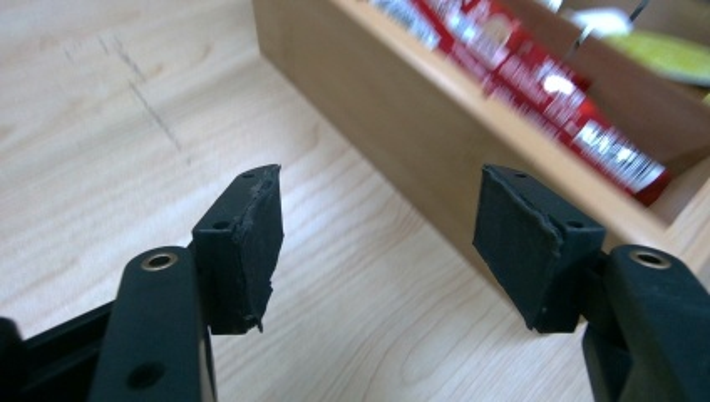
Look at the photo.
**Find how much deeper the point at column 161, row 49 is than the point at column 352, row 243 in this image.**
57 millimetres

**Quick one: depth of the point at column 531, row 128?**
120 millimetres

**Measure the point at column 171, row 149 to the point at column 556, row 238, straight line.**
186 millimetres

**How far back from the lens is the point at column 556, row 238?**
74 millimetres

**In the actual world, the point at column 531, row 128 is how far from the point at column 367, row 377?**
112 millimetres

